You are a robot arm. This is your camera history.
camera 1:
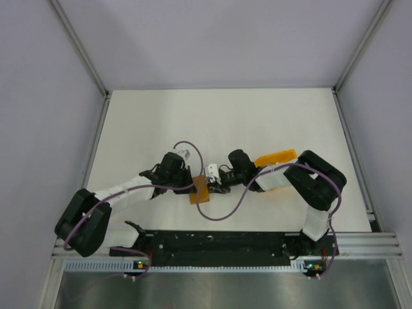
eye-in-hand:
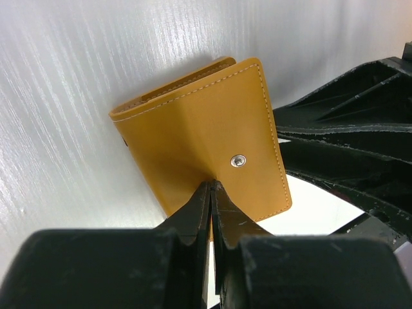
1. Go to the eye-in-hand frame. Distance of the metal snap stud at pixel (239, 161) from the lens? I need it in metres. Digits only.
0.139
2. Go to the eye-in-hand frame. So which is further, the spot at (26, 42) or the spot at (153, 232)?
spot at (26, 42)
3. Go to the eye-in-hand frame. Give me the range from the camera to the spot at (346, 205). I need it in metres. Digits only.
0.278
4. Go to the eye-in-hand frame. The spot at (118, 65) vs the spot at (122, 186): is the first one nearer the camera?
yes
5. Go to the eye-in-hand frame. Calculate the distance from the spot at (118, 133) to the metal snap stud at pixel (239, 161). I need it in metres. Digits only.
0.066
